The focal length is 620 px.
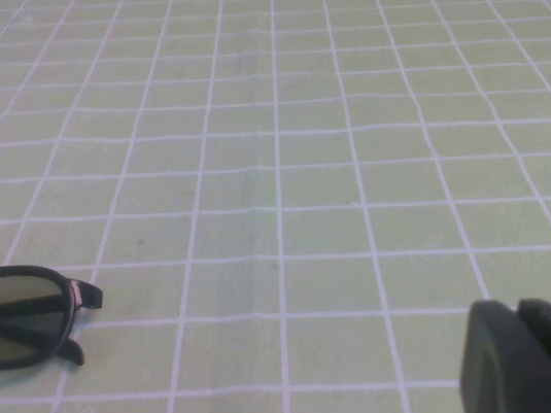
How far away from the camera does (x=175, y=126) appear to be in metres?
0.449

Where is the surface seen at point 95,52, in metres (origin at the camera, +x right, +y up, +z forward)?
(-0.157, 0.134, 0.556)

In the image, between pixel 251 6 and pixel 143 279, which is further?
pixel 251 6

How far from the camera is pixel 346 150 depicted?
412 mm

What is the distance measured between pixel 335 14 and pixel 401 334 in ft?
1.259

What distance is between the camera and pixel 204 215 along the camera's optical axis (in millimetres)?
367

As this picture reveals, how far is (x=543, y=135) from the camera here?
41.5 cm

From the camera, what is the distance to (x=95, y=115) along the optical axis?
0.467m

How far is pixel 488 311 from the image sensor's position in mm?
106

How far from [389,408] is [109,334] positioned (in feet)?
0.445

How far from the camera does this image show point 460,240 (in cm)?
33.7

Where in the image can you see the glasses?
(8, 317)

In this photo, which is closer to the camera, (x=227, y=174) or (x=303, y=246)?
(x=303, y=246)

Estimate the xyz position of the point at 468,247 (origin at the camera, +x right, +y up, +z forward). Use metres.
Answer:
(0.102, -0.022, 0.332)

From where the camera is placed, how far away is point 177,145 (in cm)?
42.8

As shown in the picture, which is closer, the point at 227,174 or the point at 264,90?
the point at 227,174

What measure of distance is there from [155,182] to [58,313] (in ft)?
0.381

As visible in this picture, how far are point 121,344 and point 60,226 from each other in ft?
0.346
